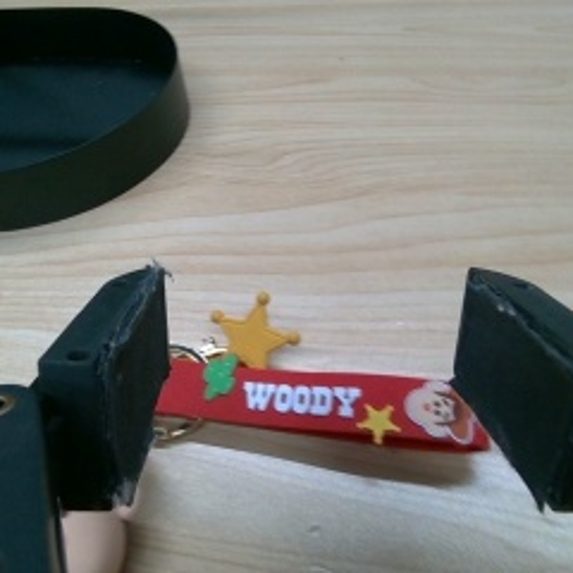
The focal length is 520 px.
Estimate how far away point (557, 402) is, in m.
0.075
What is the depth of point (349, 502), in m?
0.137
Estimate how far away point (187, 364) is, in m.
0.156
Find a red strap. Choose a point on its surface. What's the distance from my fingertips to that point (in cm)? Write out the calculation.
Where the fingertips would meet: pixel (311, 326), depth: about 11.2 cm
Red strap: pixel (390, 411), depth: about 13.6 cm
Ahead = object depth - fingertip depth = 13.6 - 11.2 = 2.4 cm
Right of the fingertips: about 2.3 cm
Down from the fingertips: about 2.4 cm
Straight-line distance = sqrt(ahead^2 + right^2 + down^2) = sqrt(2.4^2 + 2.3^2 + 2.4^2) = 4.1 cm
